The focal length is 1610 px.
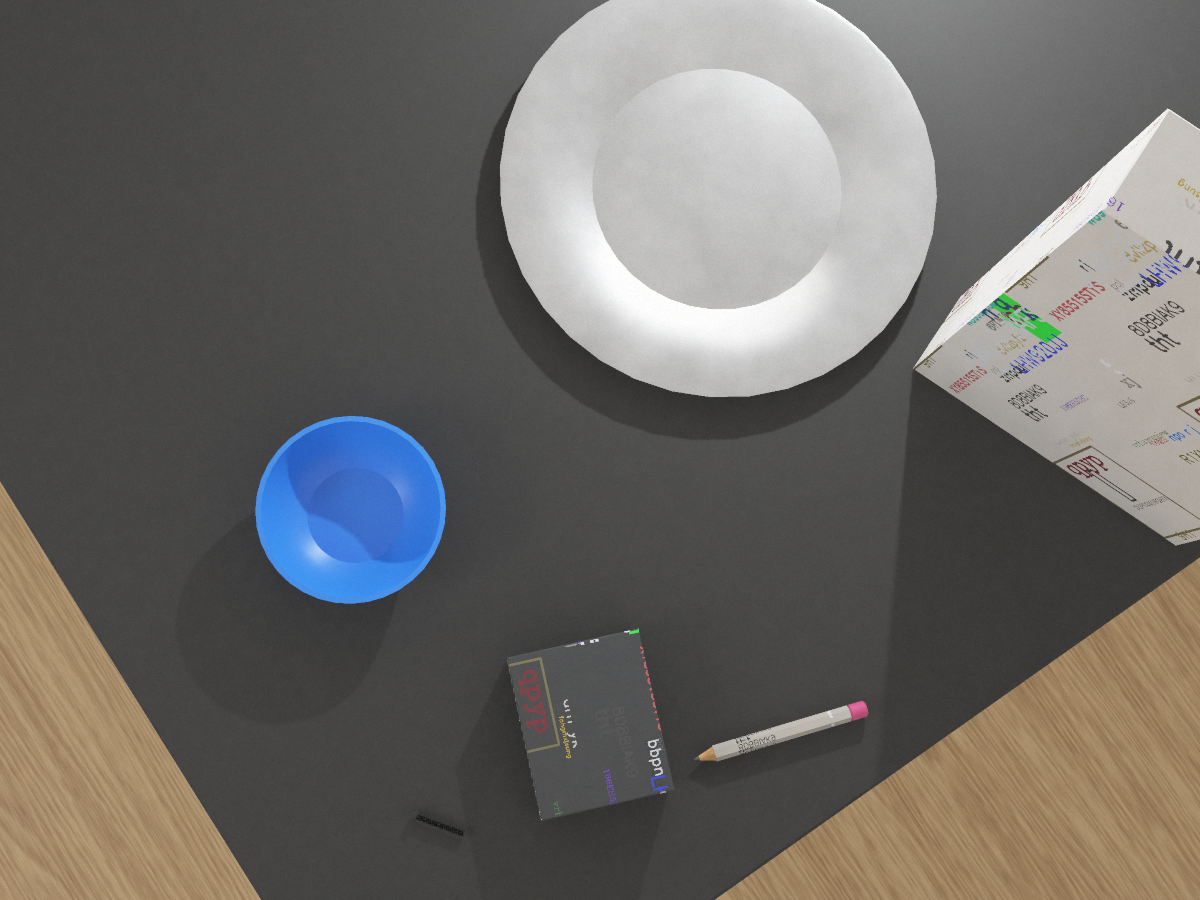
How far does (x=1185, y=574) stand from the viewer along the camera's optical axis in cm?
189.3

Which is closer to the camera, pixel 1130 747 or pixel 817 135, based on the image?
pixel 817 135

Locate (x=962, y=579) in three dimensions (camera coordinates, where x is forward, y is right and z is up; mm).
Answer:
(951, 214, -76)

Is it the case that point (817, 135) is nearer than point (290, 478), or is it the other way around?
point (290, 478)

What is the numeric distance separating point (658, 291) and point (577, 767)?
0.284m

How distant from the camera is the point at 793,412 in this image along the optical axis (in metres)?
0.962

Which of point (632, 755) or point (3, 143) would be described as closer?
point (632, 755)

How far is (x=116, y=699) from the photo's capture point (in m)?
1.797

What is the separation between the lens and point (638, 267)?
3.170 feet

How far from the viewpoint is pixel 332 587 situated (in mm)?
909

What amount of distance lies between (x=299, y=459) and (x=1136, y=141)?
48.1 centimetres

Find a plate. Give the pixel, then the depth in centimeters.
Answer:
(718, 190), 97.7 centimeters

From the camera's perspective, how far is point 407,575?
903 millimetres

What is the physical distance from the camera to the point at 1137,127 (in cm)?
100.4

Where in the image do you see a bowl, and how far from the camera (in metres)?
(350, 509), 0.932 metres

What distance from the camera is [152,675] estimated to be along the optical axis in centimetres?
91.5

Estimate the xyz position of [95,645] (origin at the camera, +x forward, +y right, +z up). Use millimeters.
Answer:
(1805, -564, -218)

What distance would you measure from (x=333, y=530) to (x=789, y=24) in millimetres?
412

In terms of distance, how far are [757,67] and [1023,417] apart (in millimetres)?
268
